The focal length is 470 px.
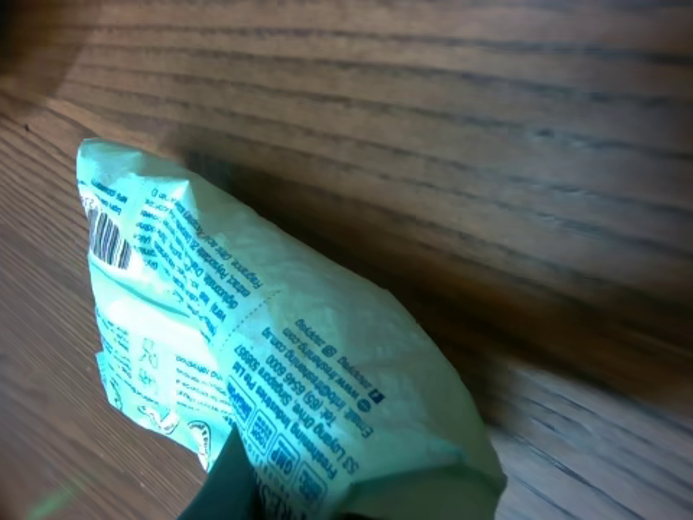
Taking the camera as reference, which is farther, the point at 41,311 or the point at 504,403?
the point at 41,311

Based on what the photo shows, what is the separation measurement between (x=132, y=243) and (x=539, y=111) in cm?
8.9

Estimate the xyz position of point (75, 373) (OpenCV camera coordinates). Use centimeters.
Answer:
(-13.3, 5.6, 22.1)

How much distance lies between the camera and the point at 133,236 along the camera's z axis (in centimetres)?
10.4

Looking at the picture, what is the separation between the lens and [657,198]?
83 millimetres

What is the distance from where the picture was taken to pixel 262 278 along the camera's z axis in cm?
8.4

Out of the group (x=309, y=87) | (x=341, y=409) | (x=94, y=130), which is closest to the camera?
(x=341, y=409)

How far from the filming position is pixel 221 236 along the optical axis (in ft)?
0.30

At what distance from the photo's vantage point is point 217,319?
3.23 inches

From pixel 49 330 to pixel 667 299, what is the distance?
0.25m

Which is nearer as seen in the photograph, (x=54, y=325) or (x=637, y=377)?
(x=637, y=377)

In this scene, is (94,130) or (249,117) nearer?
(249,117)

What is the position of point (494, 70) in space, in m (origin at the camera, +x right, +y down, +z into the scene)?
(0.028, -0.036, 0.091)

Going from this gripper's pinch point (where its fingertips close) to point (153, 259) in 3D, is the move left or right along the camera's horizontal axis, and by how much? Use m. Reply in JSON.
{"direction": "left", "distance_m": 0.036}

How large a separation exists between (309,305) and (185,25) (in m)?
0.10

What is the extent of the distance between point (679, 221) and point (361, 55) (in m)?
0.07

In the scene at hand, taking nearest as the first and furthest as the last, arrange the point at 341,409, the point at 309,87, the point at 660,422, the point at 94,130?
the point at 341,409, the point at 660,422, the point at 309,87, the point at 94,130

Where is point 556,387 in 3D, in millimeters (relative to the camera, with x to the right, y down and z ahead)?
(44, 27, 100)

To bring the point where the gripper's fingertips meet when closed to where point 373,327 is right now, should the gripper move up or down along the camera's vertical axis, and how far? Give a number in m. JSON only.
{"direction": "up", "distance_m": 0.023}

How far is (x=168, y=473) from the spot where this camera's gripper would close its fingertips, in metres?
0.14

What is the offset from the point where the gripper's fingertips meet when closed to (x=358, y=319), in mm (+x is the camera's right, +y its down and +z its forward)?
(8, -24, -15)

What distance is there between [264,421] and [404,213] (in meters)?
0.06

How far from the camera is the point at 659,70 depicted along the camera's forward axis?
0.08m

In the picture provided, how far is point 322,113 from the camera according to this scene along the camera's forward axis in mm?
113

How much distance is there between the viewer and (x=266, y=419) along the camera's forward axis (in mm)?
70

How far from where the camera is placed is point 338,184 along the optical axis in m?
0.12

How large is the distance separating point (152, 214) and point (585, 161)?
0.09 meters
